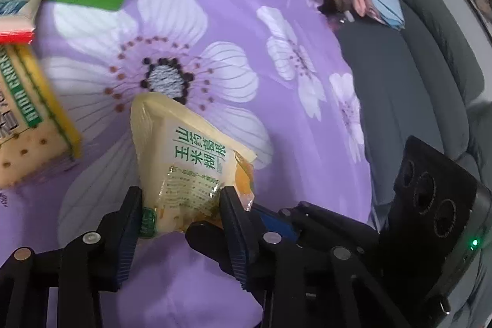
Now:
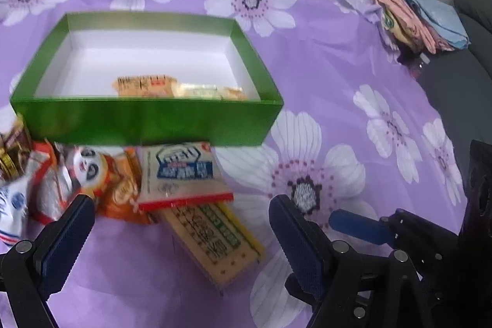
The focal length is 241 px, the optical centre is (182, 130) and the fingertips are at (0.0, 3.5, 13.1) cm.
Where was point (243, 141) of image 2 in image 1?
[95, 0]
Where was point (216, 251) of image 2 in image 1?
[1, 128]
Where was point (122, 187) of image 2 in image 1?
out of view
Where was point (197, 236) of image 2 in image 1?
out of view
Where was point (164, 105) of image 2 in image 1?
out of view
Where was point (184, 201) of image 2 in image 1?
out of view
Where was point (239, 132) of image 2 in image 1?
out of view
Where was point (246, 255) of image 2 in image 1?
[48, 142]
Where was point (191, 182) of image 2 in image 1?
out of view
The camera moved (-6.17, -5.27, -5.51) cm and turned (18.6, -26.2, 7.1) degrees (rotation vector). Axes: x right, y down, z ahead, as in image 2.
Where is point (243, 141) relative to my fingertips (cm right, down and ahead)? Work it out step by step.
Same point in image 1: (95, 0)
Lens distortion: too large to triangulate
Depth ≈ 25.7 cm
Right of the camera = (x − centre x) × depth / focal length = (243 − 182) × 25.7 / 241 = 6.5 cm
Down from the camera = (y − centre y) × depth / focal length = (141 − 130) × 25.7 / 241 = 1.2 cm
From the fingertips = (right, down, depth) − fingertips = (6.5, 1.2, 25.7) − (0.0, 3.5, 13.1) = (6.5, -2.3, 12.6) cm
Between the fingers? no
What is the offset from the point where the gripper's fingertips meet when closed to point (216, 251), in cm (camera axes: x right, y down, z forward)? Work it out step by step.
Same point in image 1: (1, 128)
Lens distortion: too large to triangulate
Depth ≈ 16.7 cm
Right of the camera ≈ 2.6 cm
Down from the camera ≈ 9.3 cm
From the fingertips = (right, down, depth) − fingertips = (2.6, 9.3, 16.7) − (0.0, 3.5, 13.1) = (2.6, 5.8, 3.6) cm
Between the fingers? no
